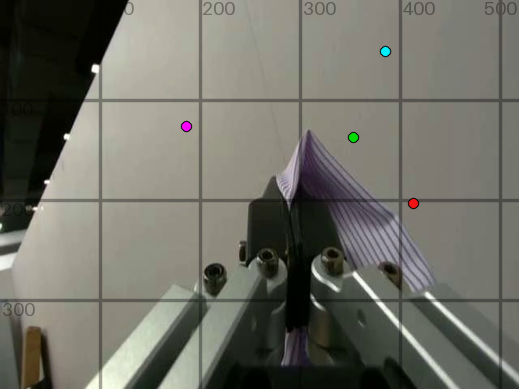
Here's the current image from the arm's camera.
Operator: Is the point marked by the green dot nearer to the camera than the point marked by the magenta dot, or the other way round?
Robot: point marked by the green dot
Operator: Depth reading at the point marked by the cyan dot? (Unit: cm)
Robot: 50.9
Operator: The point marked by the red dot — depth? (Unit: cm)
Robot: 47.3
